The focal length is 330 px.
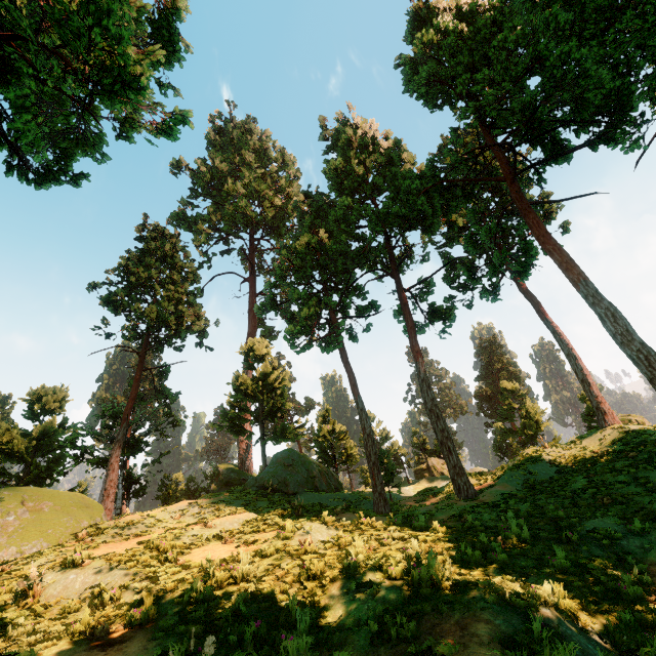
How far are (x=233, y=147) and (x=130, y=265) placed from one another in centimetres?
2860

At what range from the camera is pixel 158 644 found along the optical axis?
5566mm

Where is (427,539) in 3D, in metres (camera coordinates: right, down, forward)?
(2.78, 5.89, 9.12)

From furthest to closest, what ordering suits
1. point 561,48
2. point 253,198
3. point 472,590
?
1. point 253,198
2. point 561,48
3. point 472,590

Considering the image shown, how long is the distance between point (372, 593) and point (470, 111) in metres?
20.4

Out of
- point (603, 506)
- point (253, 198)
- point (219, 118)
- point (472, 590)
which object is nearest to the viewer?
point (472, 590)

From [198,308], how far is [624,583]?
3278 centimetres

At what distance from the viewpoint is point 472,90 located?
16.0 meters

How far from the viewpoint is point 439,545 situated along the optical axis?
28.1ft

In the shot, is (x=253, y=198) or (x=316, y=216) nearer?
(x=316, y=216)

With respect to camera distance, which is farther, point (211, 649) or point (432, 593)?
point (432, 593)

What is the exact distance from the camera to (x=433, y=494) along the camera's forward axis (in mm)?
23641

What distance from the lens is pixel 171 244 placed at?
34750mm

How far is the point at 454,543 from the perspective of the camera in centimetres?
906

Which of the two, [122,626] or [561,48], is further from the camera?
[561,48]

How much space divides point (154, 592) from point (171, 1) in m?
18.2

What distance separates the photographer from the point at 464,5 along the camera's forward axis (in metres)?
16.9

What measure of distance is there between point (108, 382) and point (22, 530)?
72.0 m

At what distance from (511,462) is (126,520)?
21728 mm

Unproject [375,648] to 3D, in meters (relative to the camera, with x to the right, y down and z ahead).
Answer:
(0.69, 4.67, 4.78)

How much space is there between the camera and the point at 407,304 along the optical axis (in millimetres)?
21922

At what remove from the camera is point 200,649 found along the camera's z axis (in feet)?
15.8

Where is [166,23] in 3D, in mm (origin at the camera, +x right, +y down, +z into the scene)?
(-5910, -11164, 12008)
